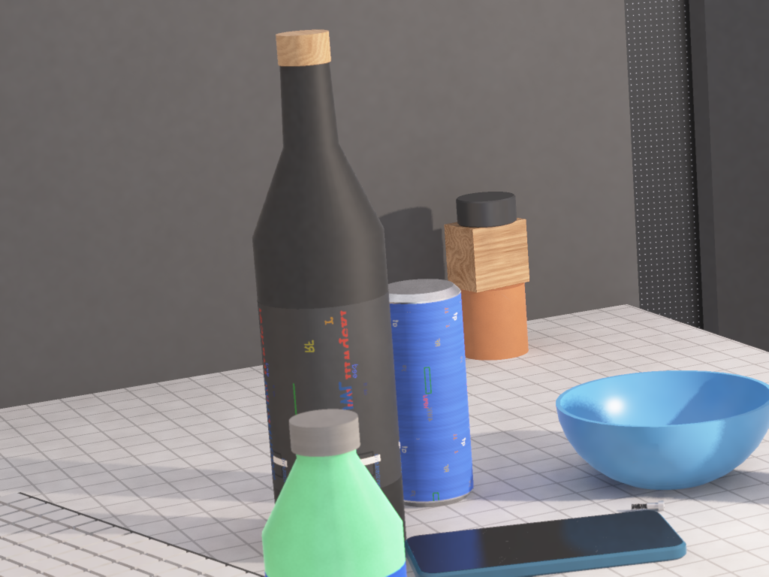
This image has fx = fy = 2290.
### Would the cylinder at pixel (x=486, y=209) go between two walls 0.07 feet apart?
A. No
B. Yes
A

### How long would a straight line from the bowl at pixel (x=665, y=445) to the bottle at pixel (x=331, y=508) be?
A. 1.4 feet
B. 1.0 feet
A

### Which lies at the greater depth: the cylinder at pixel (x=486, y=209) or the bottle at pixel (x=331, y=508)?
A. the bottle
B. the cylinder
B

